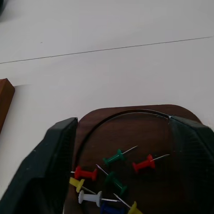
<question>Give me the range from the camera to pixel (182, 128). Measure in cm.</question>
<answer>The camera is 8.5 cm from pixel (182, 128).</answer>
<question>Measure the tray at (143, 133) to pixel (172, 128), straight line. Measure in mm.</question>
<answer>43 mm or so.</answer>
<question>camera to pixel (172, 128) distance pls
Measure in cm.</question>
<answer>10.0 cm, roughly.</answer>
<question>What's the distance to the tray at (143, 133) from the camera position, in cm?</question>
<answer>The camera is 14.1 cm from the tray at (143, 133).</answer>
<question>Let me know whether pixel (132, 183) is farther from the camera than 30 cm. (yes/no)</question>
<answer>no</answer>
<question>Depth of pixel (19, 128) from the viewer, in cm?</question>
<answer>Around 15.7 cm.</answer>
